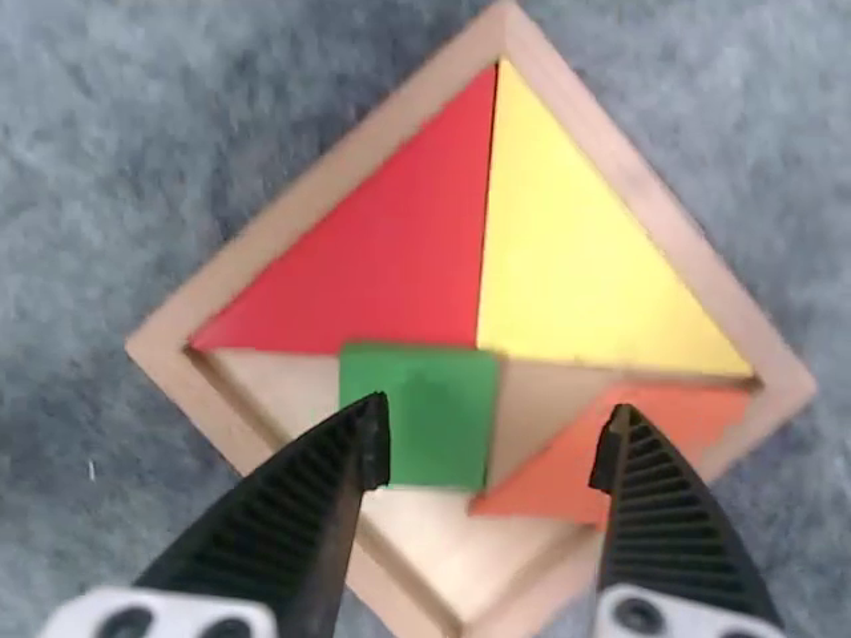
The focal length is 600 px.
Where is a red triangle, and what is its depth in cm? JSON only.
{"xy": [388, 269], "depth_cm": 14.6}
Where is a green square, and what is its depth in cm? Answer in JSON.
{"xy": [442, 391], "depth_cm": 14.5}
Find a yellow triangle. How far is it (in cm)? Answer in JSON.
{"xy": [577, 285], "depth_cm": 14.7}
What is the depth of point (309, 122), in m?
0.150
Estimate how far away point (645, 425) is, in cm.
11.2
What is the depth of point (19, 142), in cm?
14.9
